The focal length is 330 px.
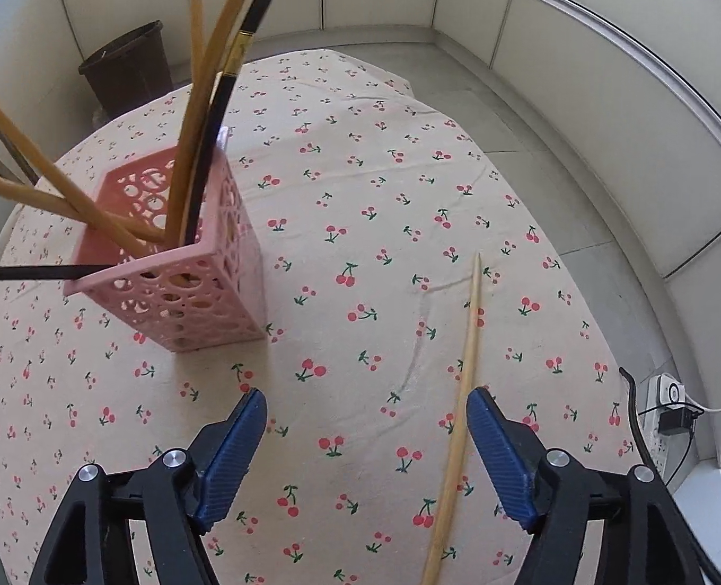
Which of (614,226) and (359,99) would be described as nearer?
(359,99)

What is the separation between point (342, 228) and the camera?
234mm

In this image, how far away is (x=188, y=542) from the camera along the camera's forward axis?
4.3 cm

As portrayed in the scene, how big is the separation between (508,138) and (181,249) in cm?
85.1

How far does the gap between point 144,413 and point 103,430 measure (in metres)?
0.043

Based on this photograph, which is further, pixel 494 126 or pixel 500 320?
pixel 494 126

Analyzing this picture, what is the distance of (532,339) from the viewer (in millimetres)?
199

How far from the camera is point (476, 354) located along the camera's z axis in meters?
0.194

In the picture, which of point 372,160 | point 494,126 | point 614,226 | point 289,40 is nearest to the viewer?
point 372,160

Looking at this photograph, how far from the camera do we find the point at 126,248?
122 millimetres

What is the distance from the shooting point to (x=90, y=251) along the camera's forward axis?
0.113 metres

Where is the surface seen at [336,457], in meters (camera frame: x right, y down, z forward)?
(-0.014, 0.091, 0.166)

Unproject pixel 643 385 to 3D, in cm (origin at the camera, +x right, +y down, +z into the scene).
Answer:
(55.3, 17.3, 43.9)

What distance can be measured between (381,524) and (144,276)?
17.2cm

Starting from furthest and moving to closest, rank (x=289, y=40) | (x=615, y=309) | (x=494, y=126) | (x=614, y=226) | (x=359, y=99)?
(x=289, y=40)
(x=494, y=126)
(x=614, y=226)
(x=615, y=309)
(x=359, y=99)

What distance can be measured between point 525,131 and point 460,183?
2.315ft

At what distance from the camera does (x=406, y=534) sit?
0.145m

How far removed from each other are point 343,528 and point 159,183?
215 millimetres

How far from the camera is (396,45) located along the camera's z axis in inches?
38.39

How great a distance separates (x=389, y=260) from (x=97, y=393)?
0.237m

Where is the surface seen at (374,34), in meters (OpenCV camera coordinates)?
(0.041, -0.949, 0.919)

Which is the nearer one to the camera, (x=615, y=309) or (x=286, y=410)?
(x=286, y=410)

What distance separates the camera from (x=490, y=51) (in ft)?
2.335
